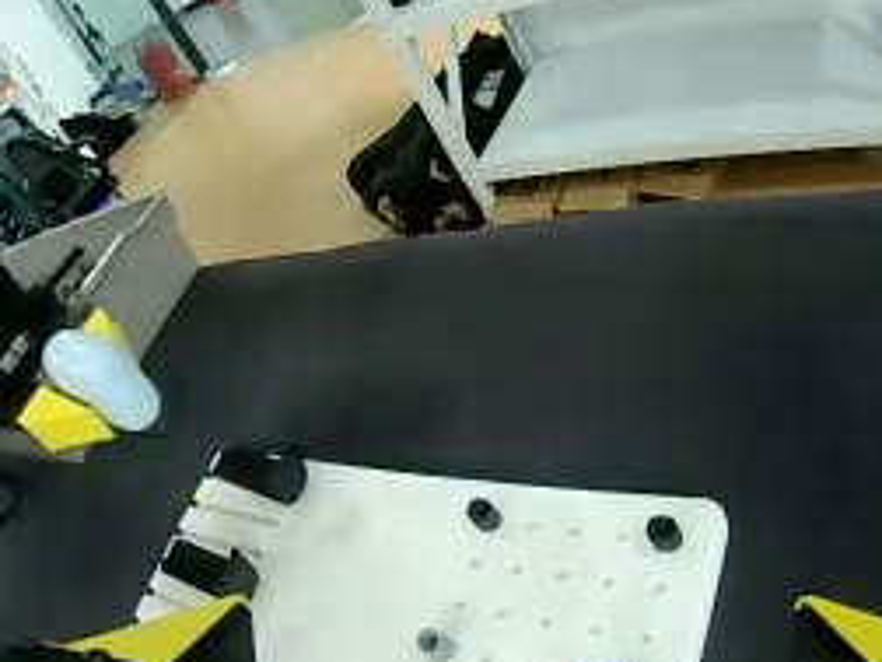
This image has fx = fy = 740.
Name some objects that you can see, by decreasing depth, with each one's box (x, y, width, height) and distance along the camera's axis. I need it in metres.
black backpack: [346, 35, 179, 200], 1.799 m
cardboard box: [494, 186, 66, 38], 1.740 m
cardboard box: [556, 172, 74, 45], 1.654 m
cardboard box: [630, 161, 91, 46], 1.569 m

